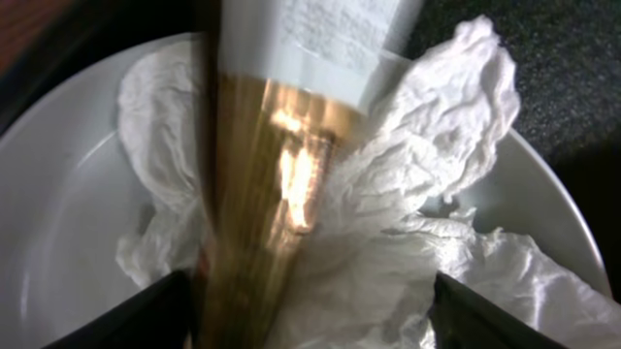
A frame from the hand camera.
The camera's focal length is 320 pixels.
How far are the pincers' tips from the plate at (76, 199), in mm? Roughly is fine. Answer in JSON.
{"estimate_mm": 76}
